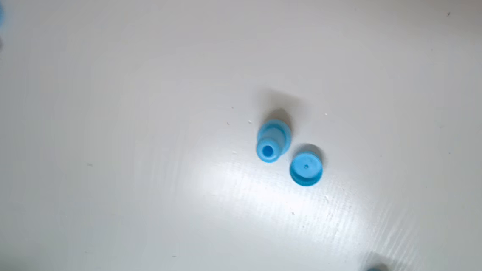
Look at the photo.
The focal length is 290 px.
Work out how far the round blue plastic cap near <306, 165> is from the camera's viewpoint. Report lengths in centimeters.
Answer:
23.1 cm
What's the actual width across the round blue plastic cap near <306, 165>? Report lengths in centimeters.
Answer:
2.6 cm
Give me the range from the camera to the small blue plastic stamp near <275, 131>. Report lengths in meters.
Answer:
0.214 m
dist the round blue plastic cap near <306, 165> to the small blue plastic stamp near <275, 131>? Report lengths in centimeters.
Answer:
3.9 cm
